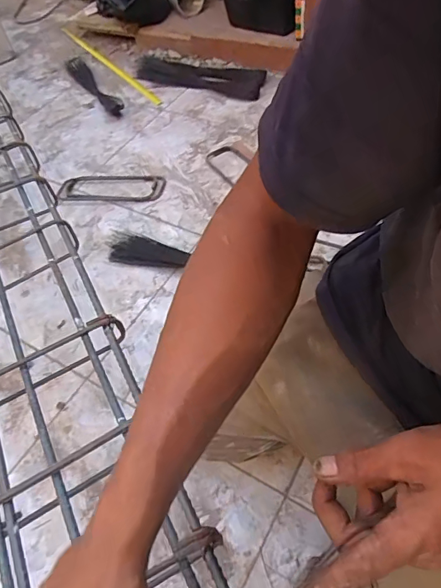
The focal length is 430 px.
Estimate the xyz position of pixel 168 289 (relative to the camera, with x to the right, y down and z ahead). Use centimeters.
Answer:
(-10.8, -1.0, 89.2)

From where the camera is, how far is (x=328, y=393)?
1.555ft

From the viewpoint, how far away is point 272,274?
0.293 m

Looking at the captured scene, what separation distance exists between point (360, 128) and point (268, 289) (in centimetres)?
11.9

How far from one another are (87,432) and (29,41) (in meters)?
1.629

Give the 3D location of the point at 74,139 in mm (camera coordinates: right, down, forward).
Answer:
(-426, -452, 1250)

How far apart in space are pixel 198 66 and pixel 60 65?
1.701 feet

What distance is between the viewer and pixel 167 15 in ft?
4.868

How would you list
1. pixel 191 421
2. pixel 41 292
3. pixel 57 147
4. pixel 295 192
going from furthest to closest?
pixel 57 147
pixel 41 292
pixel 191 421
pixel 295 192

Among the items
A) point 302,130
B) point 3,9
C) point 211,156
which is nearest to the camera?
point 302,130

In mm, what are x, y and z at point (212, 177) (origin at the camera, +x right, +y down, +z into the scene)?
(-20, -295, 1083)

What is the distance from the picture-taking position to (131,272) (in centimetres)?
92.9

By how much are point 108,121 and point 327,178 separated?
3.966ft

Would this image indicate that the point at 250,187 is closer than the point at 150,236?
Yes

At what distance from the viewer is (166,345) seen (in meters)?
0.290

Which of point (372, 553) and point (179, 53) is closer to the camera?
point (372, 553)

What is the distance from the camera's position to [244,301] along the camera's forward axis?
285 mm

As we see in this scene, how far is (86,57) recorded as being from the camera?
1.559m

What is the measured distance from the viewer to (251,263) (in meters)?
0.284

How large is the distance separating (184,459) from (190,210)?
801mm

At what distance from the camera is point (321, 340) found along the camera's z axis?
19.46 inches

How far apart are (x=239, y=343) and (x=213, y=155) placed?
3.067 feet
